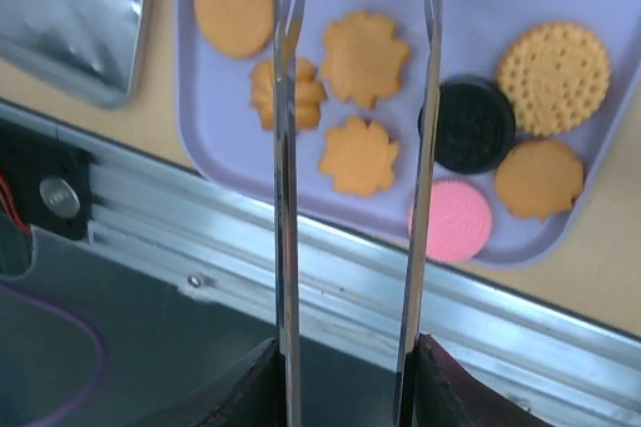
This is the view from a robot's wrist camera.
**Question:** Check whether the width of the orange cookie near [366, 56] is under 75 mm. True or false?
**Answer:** True.

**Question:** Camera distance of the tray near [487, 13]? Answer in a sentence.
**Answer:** Its depth is about 220 mm.

